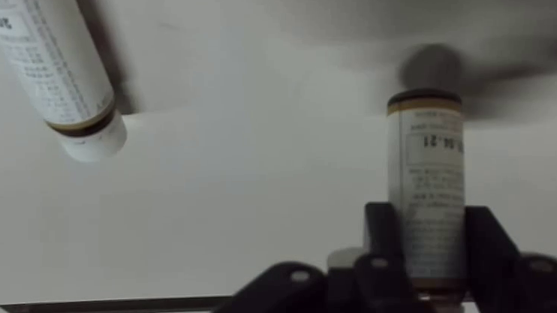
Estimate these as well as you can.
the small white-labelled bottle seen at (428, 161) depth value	160mm
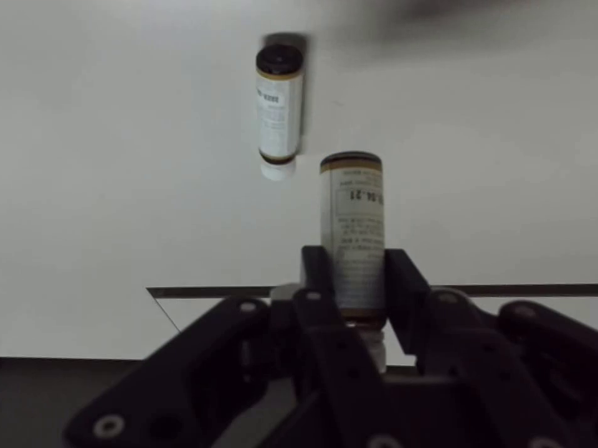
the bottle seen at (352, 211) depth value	165mm
